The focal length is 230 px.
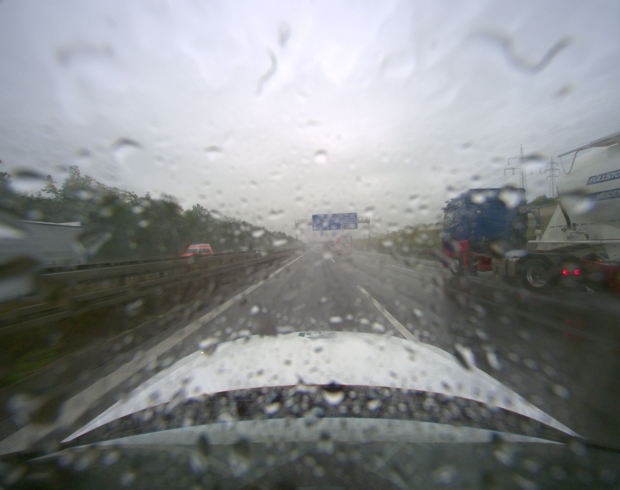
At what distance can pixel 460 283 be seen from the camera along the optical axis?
10425 mm

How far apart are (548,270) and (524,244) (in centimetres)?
281

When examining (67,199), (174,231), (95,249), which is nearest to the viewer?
(95,249)

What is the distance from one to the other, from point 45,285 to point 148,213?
4845cm

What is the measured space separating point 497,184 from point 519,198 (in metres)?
0.98

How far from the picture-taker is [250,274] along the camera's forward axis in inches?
496

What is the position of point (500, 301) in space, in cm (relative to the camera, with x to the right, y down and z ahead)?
(659, 201, 819)

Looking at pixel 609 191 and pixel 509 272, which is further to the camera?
pixel 509 272

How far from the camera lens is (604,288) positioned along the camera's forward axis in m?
5.11

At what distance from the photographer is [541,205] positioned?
861 cm

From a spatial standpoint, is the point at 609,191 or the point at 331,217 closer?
the point at 609,191

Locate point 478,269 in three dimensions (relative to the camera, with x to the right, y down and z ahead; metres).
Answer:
(6.26, 0.97, 8.87)

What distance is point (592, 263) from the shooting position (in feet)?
18.5

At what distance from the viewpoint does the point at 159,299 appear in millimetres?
5954

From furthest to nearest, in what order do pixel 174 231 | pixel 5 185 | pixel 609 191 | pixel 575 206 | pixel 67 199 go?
1. pixel 174 231
2. pixel 67 199
3. pixel 5 185
4. pixel 575 206
5. pixel 609 191

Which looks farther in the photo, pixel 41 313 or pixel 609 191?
pixel 609 191

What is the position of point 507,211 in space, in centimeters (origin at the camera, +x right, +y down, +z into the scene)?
(729, -120, 875)

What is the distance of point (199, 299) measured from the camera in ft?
23.2

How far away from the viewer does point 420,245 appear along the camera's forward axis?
3475 cm

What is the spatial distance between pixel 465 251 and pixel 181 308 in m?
10.7

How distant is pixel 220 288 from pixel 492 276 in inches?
391

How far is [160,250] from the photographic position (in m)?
41.6

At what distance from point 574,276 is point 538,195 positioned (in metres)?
4.42
